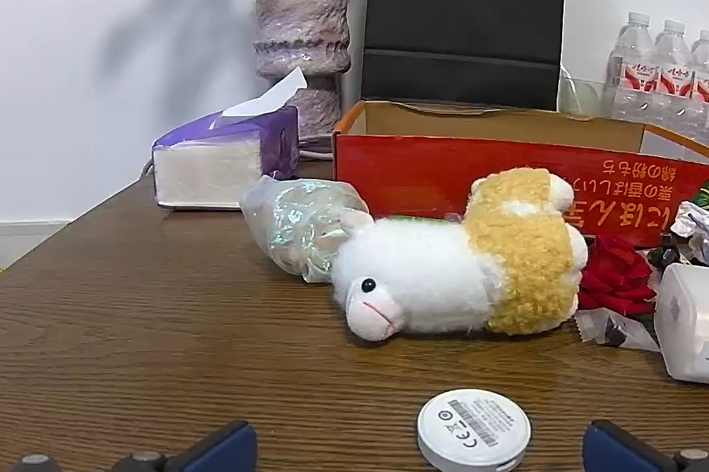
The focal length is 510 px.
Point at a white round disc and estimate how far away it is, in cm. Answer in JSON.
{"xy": [474, 432], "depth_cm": 17.6}
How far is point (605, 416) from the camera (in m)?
0.200
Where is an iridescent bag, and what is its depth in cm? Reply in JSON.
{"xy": [301, 221], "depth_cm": 26.3}
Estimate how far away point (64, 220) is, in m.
0.833
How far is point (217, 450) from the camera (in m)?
0.113
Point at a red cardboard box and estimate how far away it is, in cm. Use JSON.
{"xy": [424, 171], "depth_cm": 32.8}
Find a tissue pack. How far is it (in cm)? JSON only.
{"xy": [226, 160], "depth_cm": 38.2}
